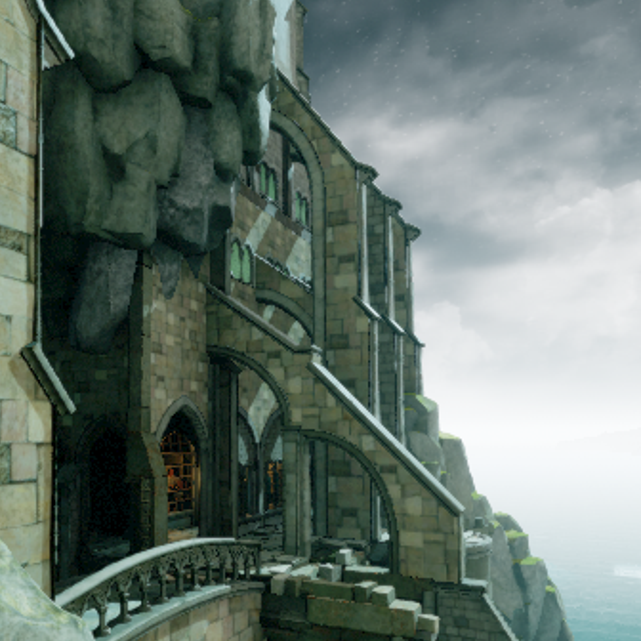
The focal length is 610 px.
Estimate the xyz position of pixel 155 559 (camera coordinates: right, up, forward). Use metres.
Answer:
(-3.78, -5.50, 13.01)

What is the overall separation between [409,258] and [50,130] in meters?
20.8

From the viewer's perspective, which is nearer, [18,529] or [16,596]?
[16,596]

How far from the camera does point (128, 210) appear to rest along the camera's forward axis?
1976 centimetres

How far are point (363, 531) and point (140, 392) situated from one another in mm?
11159

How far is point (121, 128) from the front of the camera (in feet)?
65.1

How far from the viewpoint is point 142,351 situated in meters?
20.2

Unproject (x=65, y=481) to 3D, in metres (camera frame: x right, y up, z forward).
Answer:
(-8.89, -5.63, 19.78)

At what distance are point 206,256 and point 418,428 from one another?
582 inches

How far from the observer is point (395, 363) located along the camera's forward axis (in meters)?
29.8

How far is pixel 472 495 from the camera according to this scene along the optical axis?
34446mm

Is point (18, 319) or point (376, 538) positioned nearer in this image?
point (18, 319)

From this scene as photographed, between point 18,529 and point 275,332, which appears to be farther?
point 275,332

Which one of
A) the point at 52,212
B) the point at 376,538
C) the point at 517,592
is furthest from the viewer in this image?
the point at 517,592

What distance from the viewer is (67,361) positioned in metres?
21.4

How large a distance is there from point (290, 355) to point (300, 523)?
613cm

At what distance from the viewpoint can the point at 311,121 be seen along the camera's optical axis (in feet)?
94.5

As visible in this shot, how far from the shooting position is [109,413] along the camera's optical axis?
20360mm

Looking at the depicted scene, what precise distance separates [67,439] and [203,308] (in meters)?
7.26

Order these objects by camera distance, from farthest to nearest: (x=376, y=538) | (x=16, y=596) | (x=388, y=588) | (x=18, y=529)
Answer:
(x=376, y=538)
(x=388, y=588)
(x=18, y=529)
(x=16, y=596)

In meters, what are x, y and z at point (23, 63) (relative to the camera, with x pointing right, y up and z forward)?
(-4.92, 4.16, 10.17)

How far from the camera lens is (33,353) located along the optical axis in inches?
370

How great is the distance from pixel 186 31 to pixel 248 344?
419 inches
